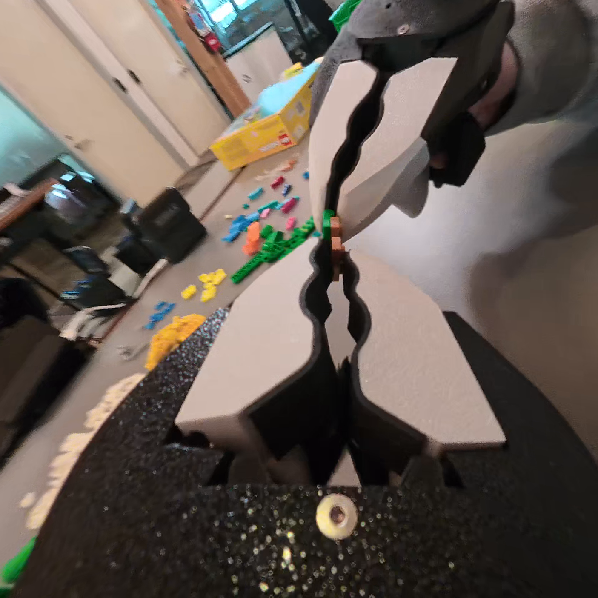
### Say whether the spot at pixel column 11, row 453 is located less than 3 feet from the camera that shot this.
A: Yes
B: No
A

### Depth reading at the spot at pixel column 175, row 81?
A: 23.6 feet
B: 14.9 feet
B

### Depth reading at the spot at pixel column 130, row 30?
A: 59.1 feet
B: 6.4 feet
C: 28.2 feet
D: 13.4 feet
D

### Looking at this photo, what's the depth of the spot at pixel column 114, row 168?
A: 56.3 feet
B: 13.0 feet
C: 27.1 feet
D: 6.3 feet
B

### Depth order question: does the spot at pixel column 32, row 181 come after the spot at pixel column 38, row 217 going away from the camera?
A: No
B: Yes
B

